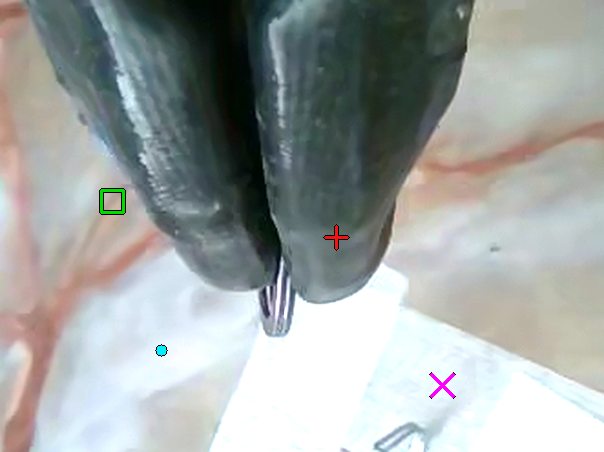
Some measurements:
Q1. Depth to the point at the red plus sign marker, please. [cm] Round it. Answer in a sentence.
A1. I'd say 7 cm.

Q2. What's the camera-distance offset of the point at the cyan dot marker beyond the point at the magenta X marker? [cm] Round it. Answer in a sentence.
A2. The gap is 5 cm.

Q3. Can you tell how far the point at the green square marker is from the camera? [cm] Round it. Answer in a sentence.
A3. It's 25 cm away.

